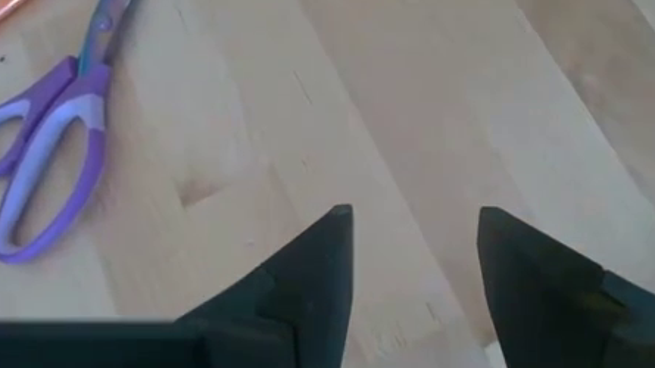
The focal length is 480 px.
- For alignment with the scissors, what lateral step should the arm take?
- Close to 6.3in to the left.
